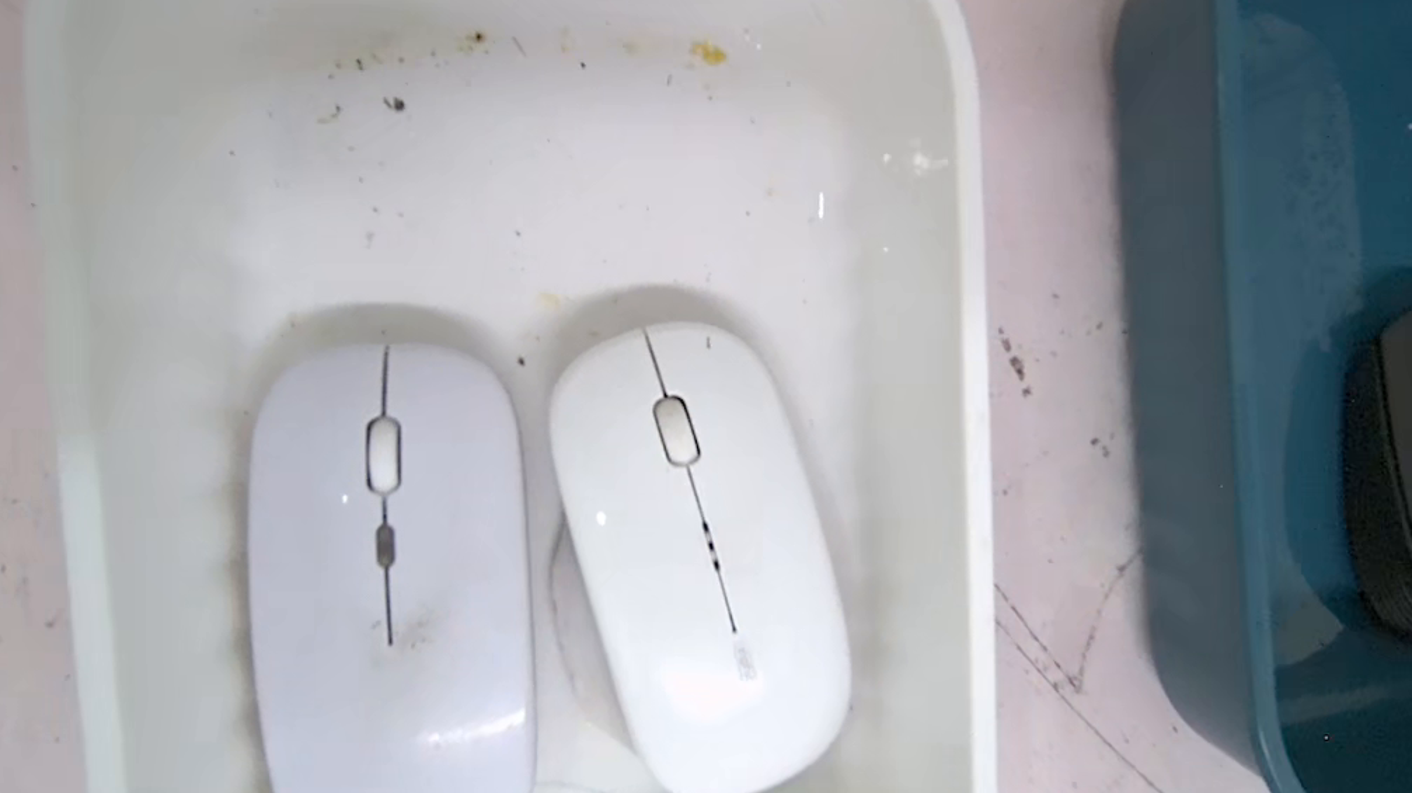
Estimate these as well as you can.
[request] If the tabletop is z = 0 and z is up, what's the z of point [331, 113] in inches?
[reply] 0 inches
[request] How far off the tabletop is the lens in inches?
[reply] 10 inches
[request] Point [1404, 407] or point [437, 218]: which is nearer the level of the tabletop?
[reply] point [437, 218]
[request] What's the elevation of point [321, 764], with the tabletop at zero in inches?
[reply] 1 inch
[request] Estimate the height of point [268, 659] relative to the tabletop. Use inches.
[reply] 1 inch
